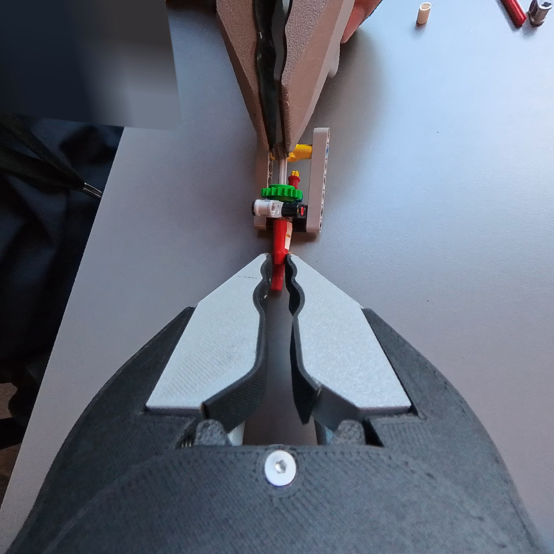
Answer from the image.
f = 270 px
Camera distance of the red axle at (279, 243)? About 14.3 cm.
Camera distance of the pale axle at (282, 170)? About 14.2 cm.
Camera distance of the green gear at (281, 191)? About 13.6 cm.
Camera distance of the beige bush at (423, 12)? About 18.4 cm.
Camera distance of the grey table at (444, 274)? About 13.9 cm.
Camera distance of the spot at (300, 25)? About 11.2 cm.
